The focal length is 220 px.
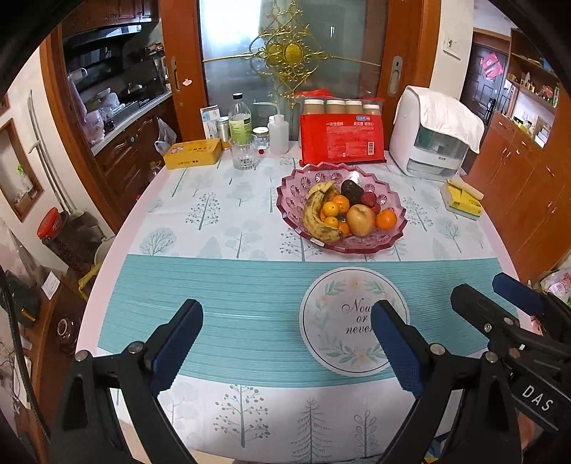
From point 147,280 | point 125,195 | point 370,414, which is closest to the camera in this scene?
point 370,414

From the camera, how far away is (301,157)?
2.155 ft

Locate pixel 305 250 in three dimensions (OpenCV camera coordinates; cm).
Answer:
(4.3, 1.7, 43.3)

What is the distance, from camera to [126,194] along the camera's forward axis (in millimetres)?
1227

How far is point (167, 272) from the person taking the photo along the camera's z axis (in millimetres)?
395

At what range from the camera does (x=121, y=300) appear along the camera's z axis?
0.35 meters

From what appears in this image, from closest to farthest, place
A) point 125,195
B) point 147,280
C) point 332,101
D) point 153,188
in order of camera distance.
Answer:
point 147,280 < point 332,101 < point 153,188 < point 125,195

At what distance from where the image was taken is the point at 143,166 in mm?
1395

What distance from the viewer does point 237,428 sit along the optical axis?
22.9cm

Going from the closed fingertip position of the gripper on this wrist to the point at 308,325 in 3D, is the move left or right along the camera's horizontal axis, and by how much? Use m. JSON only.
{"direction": "right", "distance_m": 0.040}

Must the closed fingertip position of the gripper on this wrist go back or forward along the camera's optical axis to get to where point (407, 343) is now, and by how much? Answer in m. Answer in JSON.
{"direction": "back", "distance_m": 0.059}

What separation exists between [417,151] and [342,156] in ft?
0.77

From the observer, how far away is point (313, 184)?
50.9 cm

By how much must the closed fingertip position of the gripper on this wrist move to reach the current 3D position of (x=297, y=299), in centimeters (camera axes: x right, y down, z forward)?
(2.4, 6.4, 23.8)

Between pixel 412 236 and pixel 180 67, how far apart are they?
874 millimetres

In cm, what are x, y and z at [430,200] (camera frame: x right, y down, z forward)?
(43.9, -12.4, 54.6)

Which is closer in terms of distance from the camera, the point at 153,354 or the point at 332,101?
the point at 153,354

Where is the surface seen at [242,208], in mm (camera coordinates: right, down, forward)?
(-97, -79, 507)

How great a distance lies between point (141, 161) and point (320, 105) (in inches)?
58.84

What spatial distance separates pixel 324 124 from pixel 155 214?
0.51 m

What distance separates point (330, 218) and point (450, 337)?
342 mm

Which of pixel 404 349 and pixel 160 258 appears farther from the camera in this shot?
pixel 160 258

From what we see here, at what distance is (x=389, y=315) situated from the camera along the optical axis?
91 mm

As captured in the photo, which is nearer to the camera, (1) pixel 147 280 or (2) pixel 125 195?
(1) pixel 147 280

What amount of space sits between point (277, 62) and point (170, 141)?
151.6 centimetres

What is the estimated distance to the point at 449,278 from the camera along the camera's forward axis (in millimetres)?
384

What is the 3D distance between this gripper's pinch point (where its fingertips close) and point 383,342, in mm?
64
